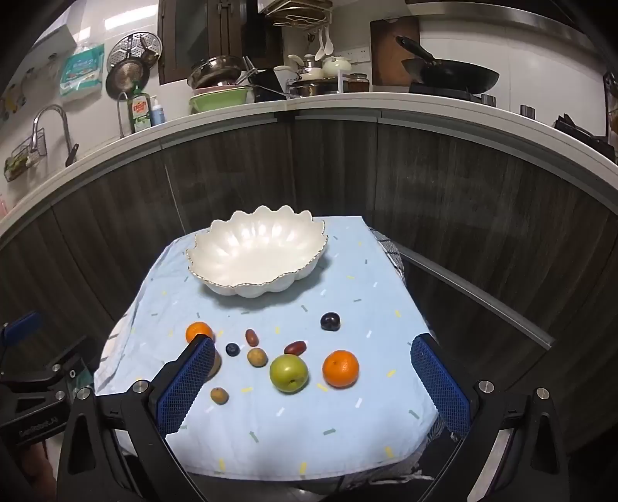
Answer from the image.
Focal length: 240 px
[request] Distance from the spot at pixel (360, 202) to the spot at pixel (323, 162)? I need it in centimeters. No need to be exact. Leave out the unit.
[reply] 18
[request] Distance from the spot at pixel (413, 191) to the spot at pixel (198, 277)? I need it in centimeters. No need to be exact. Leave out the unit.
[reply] 48
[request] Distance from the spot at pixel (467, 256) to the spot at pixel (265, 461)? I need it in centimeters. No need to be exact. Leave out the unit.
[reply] 52
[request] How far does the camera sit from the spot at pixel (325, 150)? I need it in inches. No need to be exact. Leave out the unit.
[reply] 26
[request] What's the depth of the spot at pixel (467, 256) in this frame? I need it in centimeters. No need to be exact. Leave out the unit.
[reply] 44
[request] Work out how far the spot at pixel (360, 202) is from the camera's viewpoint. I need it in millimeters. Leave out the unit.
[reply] 646
